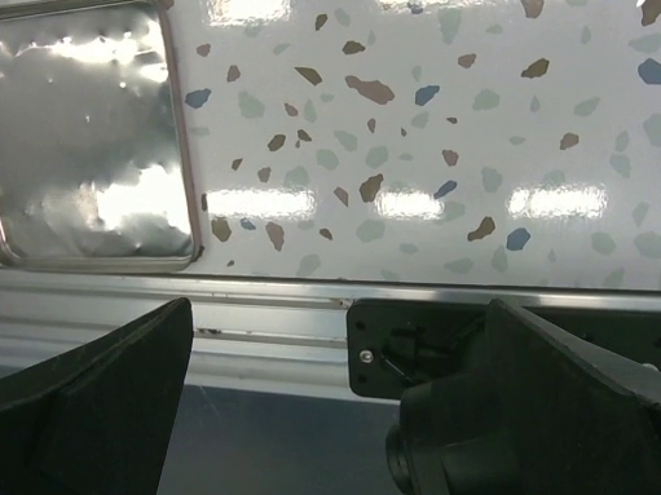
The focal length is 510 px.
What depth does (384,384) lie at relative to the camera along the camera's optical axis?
35.0 cm

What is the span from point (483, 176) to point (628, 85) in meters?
0.090

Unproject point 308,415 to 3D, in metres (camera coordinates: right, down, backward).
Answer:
(-0.016, 0.126, -0.381)

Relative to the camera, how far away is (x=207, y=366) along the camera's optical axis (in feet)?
1.288

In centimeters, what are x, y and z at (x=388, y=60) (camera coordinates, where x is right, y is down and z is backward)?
(3.4, -11.0, -29.9)

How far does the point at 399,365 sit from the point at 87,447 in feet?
0.895

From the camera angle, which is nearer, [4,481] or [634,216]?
[4,481]

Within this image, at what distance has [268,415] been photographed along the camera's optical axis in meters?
0.390

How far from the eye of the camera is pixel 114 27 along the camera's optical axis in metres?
0.336

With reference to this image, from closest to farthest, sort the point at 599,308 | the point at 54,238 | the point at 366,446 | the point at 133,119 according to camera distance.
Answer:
the point at 599,308, the point at 133,119, the point at 366,446, the point at 54,238

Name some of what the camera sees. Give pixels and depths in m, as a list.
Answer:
- aluminium rail (243,308): 0.372 m

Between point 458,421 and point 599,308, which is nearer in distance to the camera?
point 458,421

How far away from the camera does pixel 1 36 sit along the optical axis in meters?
0.360

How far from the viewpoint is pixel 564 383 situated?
0.096 meters

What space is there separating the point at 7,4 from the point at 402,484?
15.22 inches

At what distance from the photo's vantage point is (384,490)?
1.248 feet

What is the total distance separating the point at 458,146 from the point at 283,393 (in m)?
0.218

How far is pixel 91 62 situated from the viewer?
348 mm
